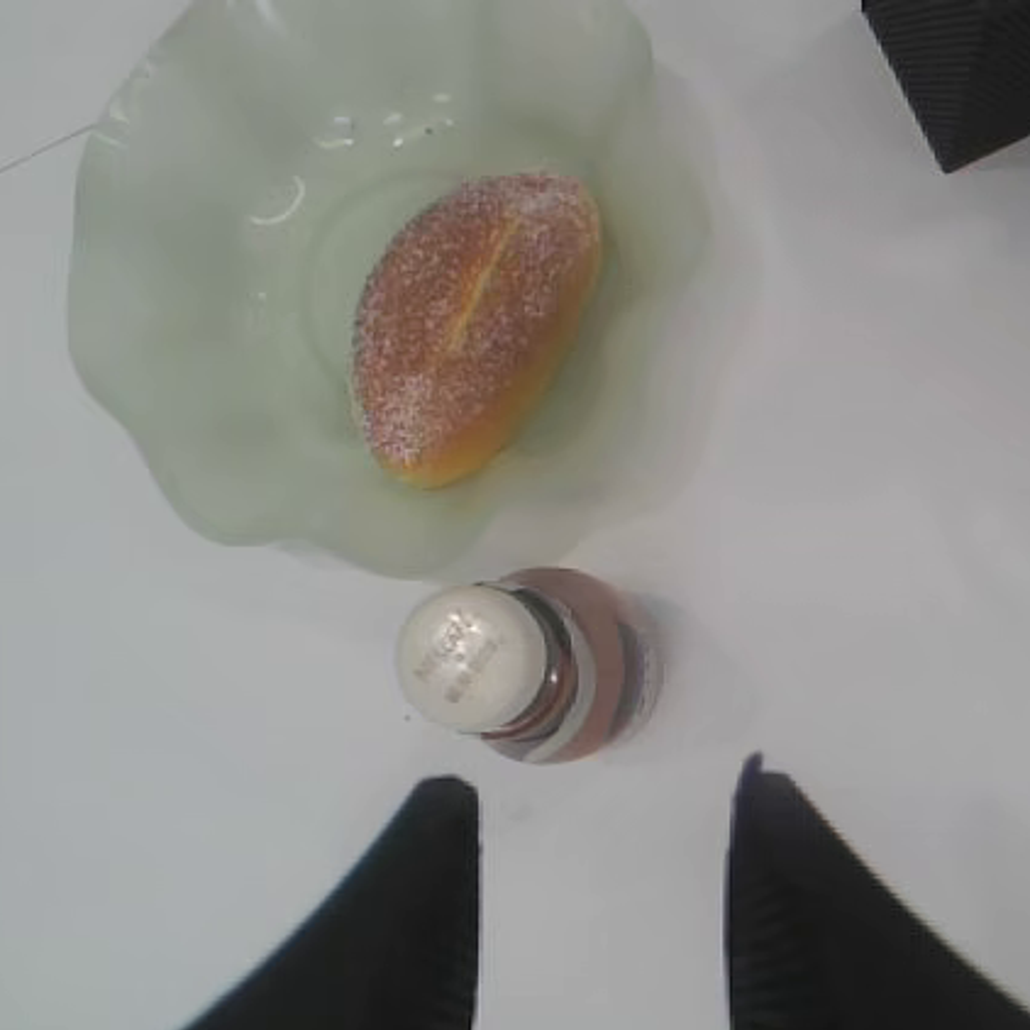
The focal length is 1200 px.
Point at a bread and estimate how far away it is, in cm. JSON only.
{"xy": [477, 291], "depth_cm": 37.7}
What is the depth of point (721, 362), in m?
0.424
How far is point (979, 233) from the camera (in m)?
0.413
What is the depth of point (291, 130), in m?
0.443
